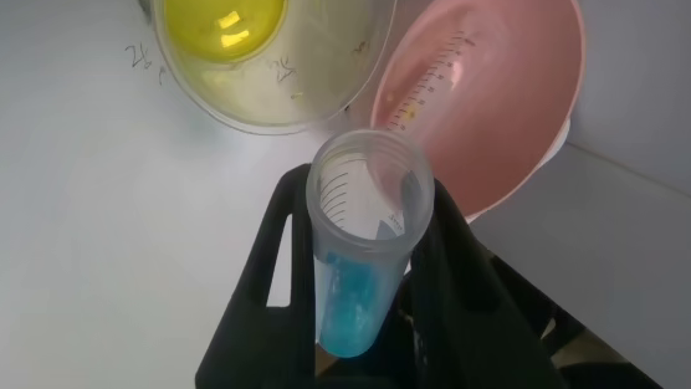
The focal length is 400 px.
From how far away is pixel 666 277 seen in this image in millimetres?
395

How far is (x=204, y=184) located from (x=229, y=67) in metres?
0.075

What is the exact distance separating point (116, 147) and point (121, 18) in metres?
0.068

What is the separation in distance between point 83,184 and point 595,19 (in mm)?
357

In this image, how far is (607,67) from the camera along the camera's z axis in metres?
0.317

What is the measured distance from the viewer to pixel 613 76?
318 millimetres

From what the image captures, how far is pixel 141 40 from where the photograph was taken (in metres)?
0.200

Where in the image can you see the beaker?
(266, 83)

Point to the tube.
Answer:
(358,270)

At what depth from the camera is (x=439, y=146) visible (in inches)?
11.90

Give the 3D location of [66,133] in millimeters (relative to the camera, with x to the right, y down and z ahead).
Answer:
(-147, -32, 204)

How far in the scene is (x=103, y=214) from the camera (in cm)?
23.3

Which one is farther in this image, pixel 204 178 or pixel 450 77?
pixel 450 77

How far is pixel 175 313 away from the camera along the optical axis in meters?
0.293

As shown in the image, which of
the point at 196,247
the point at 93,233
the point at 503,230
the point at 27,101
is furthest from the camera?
the point at 503,230

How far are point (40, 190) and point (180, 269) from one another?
9.9cm

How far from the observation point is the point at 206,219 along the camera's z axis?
0.874 feet

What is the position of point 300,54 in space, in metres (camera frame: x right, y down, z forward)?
(-0.027, -0.084, 0.241)

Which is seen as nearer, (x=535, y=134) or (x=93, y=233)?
(x=93, y=233)
